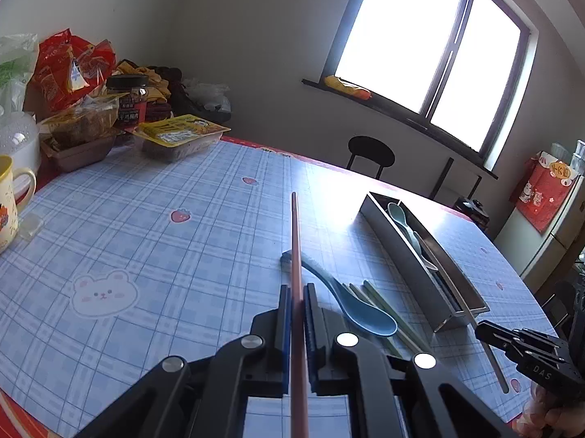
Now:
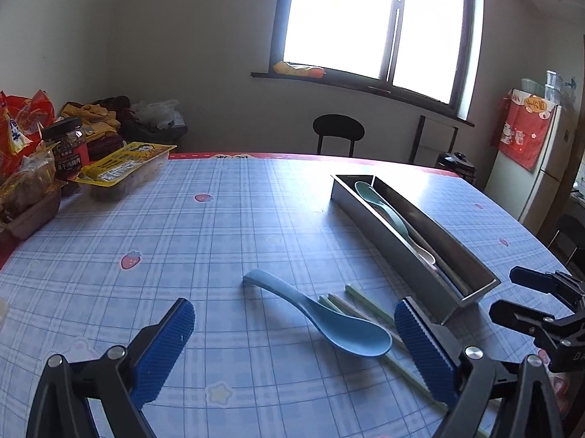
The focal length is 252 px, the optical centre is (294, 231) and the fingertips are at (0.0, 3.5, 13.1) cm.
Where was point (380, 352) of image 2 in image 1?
[387, 334]
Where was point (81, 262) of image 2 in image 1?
[129, 206]
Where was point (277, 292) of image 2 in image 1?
[313, 270]
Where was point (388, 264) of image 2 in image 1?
[399, 274]
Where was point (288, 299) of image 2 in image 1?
[320, 278]
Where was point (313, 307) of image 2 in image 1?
[339, 288]
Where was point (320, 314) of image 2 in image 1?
[343, 295]
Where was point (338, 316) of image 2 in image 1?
[357, 300]
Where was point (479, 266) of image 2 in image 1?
[474, 294]
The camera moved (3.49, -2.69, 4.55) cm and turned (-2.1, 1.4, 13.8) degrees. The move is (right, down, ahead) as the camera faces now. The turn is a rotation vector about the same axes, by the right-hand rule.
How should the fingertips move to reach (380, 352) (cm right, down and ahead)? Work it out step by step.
Same point in image 1: (387, 334)
Lens distortion: too large to triangulate
Depth ≈ 16.6 cm
Right of the camera ≈ 6.5 cm
Down from the camera ≈ 9.2 cm
From the fingertips = (right, down, depth) − fingertips = (6.5, 9.2, 16.6) − (0.0, 3.5, 13.1) = (6.5, 5.7, 3.5) cm
Between the fingers? no
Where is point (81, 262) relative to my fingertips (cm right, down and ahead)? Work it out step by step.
Same point in image 1: (129, 206)
Lens distortion: too large to triangulate
Depth ≈ 21.4 cm
Right of the camera ≈ -25.1 cm
Down from the camera ≈ 3.7 cm
From the fingertips = (right, down, depth) − fingertips = (-25.1, 3.7, 21.4) − (0.0, 3.5, 13.1) = (-25.1, 0.2, 8.3) cm
Between the fingers? no
